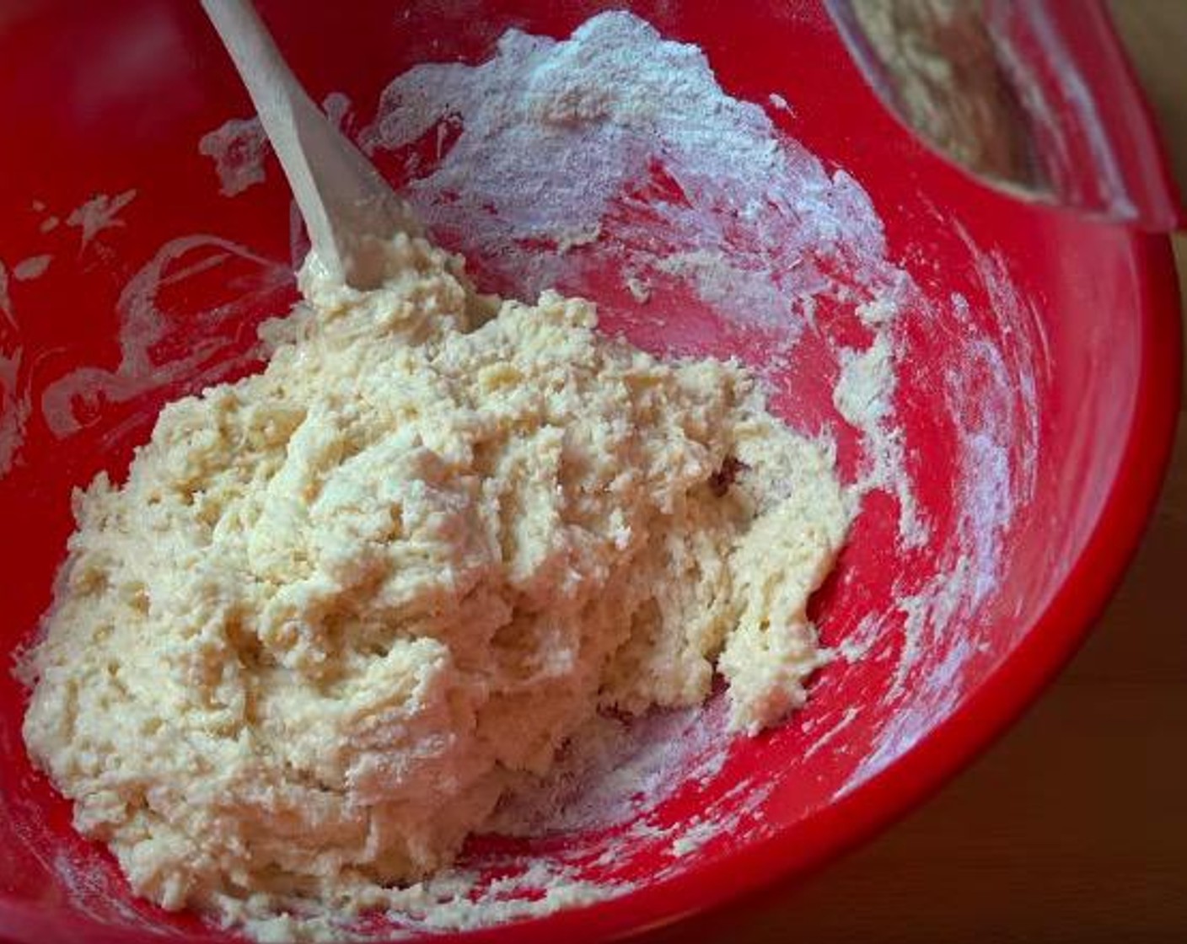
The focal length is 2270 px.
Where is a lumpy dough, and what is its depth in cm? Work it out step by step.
Location: (410, 587)
Edge pixels: (29, 747), (783, 426)
Size in pixels = √((783 - 29)² + (747 - 426)²) = 819 px
Actual size ≈ 18.0 cm
Depth = focal length × actual size / size in pixels = 2270 × 18.0 / 819 = 49.9 cm
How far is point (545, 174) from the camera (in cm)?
56.2
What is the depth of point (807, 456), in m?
0.527
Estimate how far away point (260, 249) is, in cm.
55.7
